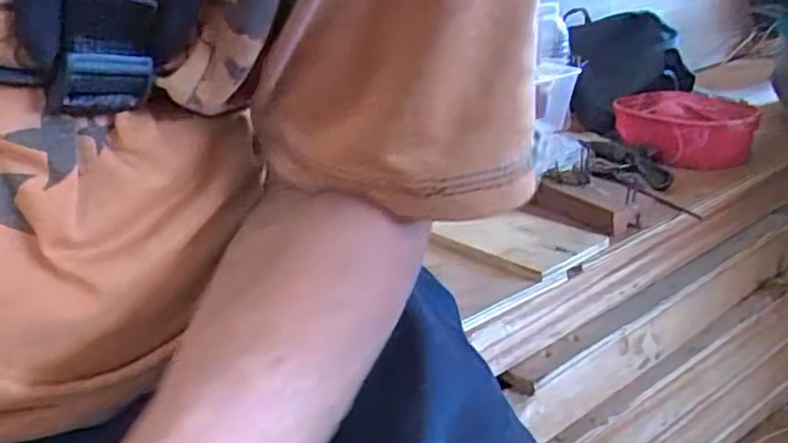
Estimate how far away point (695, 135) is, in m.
0.806
